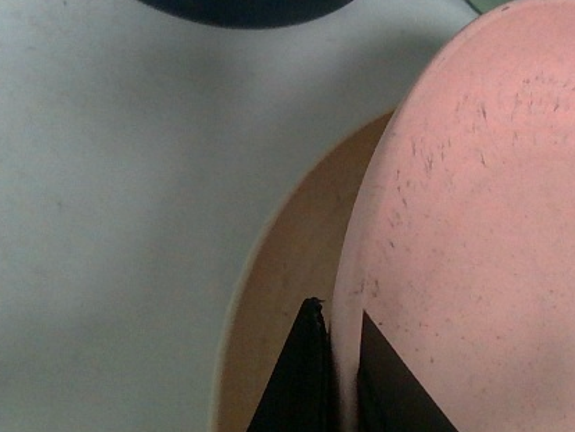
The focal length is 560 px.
camera to point column 3, row 53 longer than camera to the pink plate at column 547, row 307? Reply YES or NO. Answer: YES
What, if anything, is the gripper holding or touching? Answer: The gripper appears to be grasping the rim of a pink, plate-like object.
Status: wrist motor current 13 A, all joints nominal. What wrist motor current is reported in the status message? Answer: 13 A
Is point column 40, row 327 further back in the scene than point column 449, row 342? Reply YES or NO. Answer: YES
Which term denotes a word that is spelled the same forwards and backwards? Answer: A palindrome
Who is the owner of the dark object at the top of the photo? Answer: Cannot be determined from the photo.
Any idea how far the pink plate at column 547, row 307 is from point column 560, row 256? Tell me briefly. Answer: roughly 17 mm
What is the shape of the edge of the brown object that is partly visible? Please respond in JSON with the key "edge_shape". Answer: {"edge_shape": "curved"}
